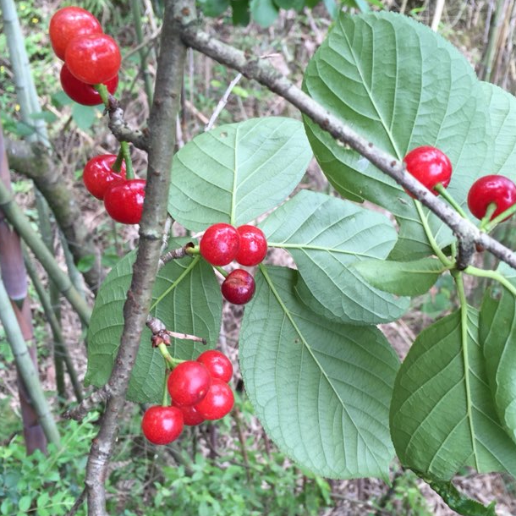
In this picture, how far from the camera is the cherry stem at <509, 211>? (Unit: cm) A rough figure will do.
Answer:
20 cm.
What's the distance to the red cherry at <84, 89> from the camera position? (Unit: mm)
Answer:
224 mm.
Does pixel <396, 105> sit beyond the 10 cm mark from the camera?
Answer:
Yes.
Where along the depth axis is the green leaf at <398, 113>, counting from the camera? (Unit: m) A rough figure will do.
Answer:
0.24 m.
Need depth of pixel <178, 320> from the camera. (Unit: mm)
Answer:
274 mm.
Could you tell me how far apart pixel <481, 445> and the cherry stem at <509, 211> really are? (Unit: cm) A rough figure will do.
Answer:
8 cm.
